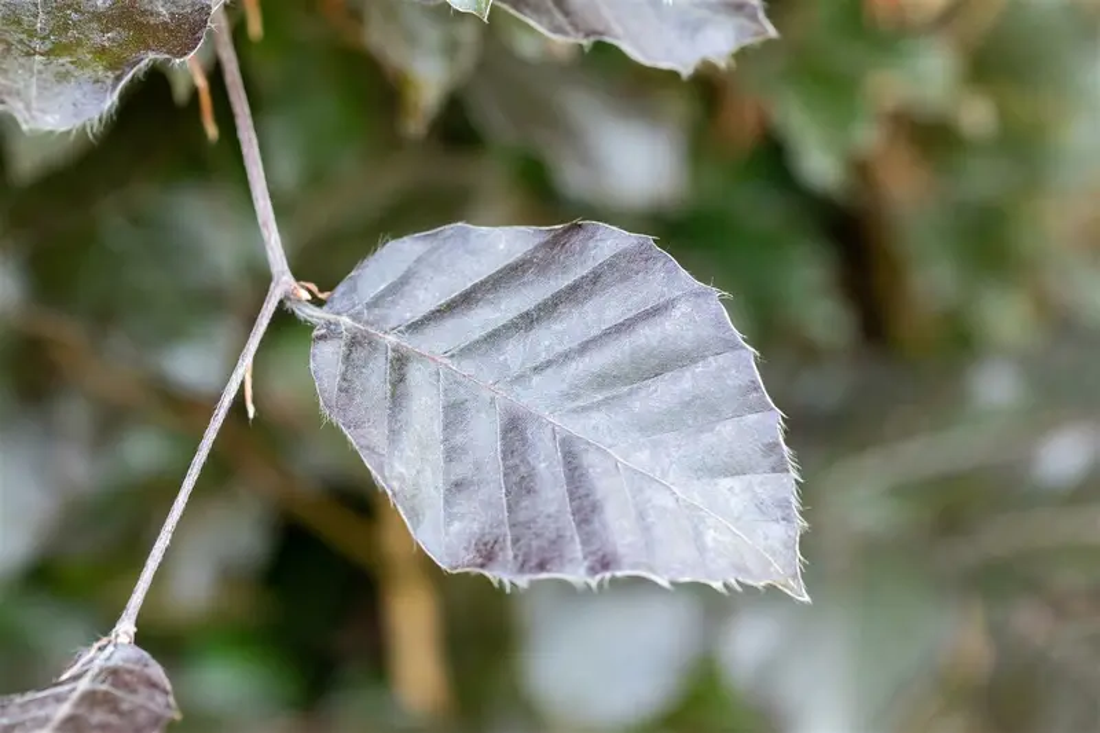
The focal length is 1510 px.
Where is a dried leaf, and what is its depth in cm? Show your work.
Pixel: (561, 409)
Opposite edges: (301, 310), (796, 520)
Apparent span = √((796 − 301)² + (520 − 310)²) = 538 px
Physical span ≈ 6.5 cm
Distance = focal length × physical span / apparent span = 1510 × 6.5 / 538 = 18.2 cm
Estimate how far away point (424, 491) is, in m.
0.177
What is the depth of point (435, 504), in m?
0.176
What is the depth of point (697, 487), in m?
0.176
